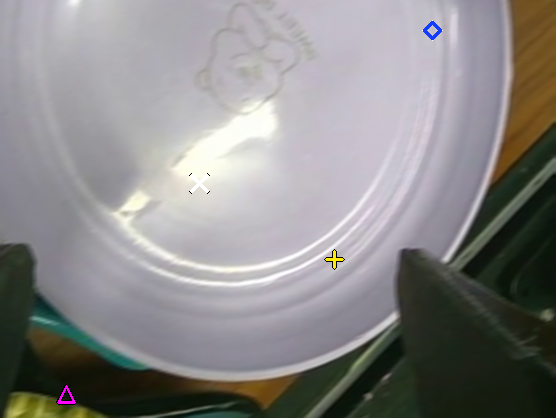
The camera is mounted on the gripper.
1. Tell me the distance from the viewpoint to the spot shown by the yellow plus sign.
Approximately 26.1 cm.
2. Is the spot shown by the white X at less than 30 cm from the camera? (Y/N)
Y
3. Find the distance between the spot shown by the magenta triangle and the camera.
Estimated at 20.1 cm.
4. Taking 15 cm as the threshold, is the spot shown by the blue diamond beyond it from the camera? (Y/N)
Y
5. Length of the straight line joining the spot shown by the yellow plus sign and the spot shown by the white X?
Best guess: 6.3 cm.
